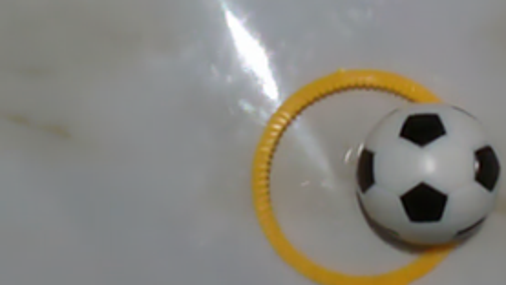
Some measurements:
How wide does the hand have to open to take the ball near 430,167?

0.034 metres

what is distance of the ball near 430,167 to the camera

0.192 metres

